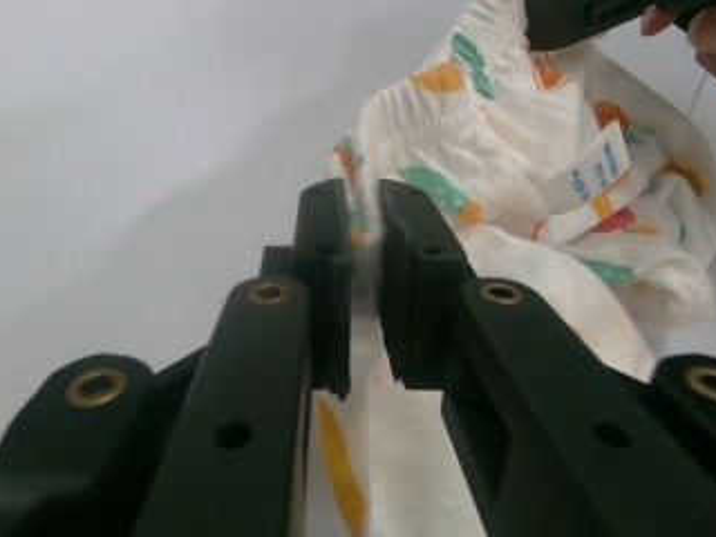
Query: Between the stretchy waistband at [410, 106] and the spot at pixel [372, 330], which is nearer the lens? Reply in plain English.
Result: Pretty sure it's the spot at pixel [372, 330].
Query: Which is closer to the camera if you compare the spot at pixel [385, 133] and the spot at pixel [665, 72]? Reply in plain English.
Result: Looks like the spot at pixel [385, 133].
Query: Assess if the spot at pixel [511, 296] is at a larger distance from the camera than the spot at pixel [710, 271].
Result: no
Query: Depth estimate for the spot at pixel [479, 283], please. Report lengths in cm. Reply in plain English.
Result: I'd say 8.3 cm.
